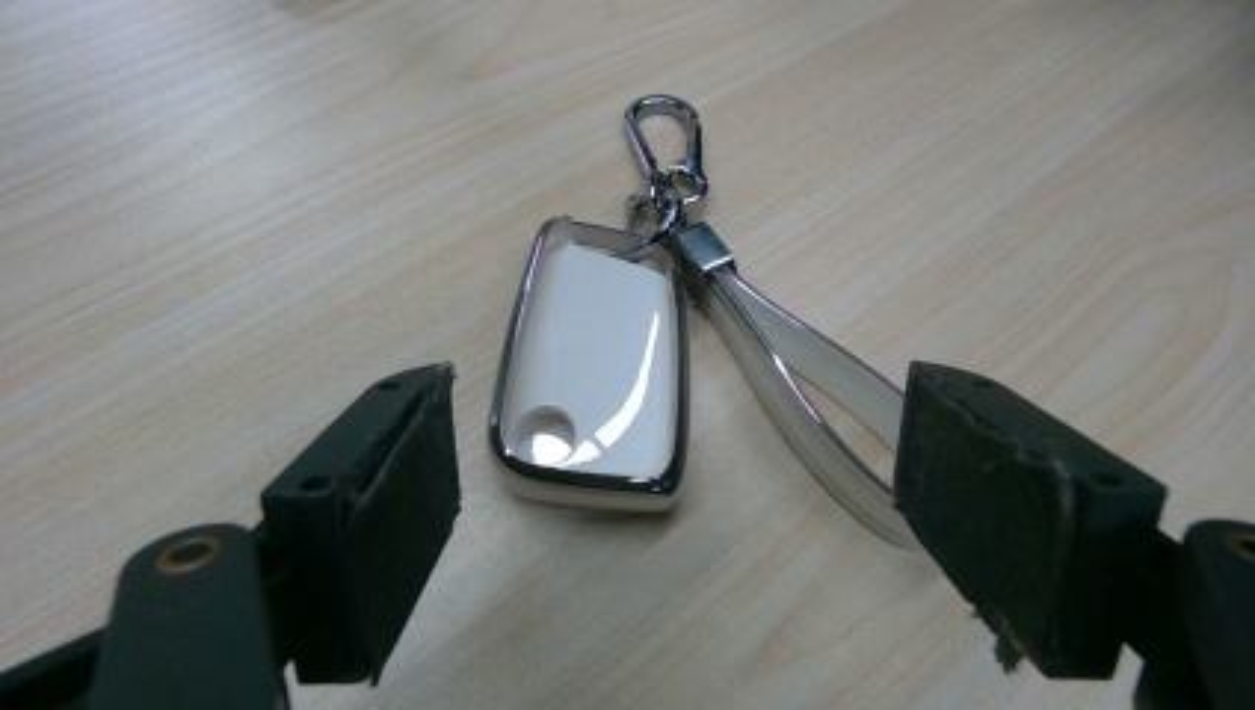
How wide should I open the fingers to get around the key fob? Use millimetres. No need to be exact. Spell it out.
forty millimetres
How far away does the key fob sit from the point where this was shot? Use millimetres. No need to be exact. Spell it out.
one hundred forty millimetres
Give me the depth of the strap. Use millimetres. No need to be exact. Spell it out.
one hundred thirty-seven millimetres
